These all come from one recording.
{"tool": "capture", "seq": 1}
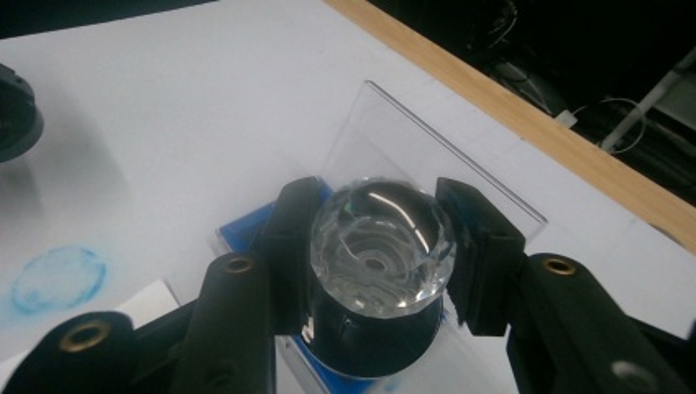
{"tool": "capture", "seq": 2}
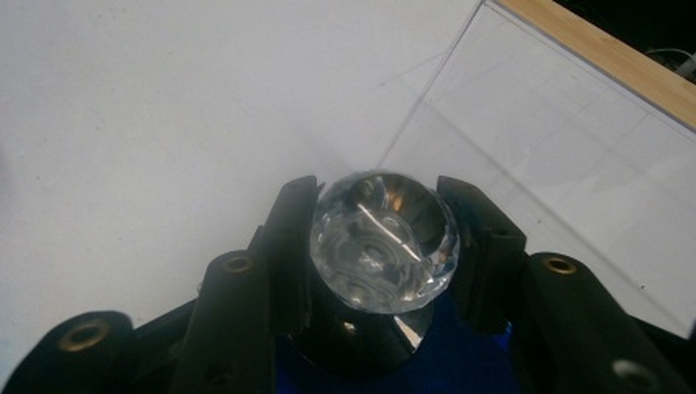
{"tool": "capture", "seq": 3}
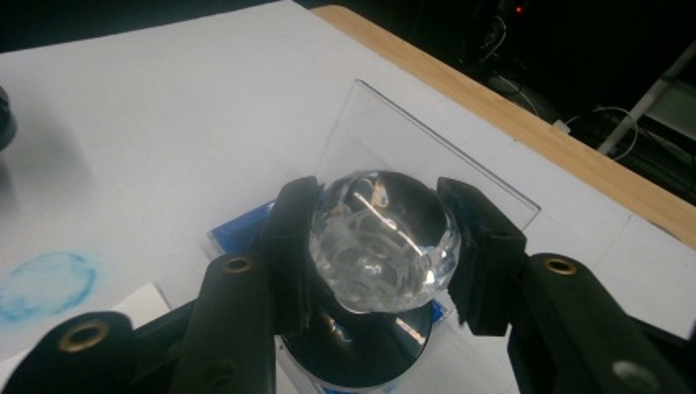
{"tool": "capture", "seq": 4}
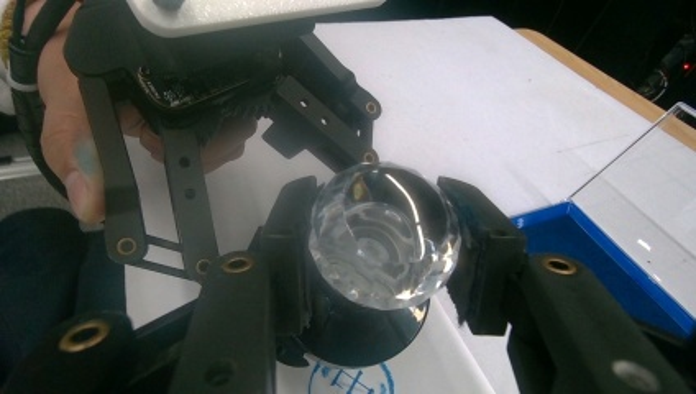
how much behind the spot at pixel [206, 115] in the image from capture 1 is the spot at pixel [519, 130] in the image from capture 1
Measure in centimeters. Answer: 7.7
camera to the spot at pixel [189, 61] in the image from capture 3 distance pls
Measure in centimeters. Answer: 39.2
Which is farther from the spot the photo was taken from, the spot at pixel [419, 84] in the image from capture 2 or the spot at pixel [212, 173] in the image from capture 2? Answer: spot at pixel [419, 84] in the image from capture 2
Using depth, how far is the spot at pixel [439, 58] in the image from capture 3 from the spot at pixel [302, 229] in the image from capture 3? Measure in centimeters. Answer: 153.6
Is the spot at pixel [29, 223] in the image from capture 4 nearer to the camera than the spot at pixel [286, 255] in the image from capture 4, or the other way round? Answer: spot at pixel [286, 255] in the image from capture 4
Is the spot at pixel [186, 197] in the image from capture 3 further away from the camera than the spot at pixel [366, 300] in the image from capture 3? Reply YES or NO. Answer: YES.
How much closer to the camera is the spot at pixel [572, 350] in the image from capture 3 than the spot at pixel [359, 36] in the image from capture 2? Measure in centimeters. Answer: 19.6
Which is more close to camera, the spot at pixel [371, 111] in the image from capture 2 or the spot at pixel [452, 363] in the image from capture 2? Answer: spot at pixel [452, 363] in the image from capture 2
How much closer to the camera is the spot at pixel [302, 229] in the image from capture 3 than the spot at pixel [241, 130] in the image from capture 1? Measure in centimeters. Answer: 24.0
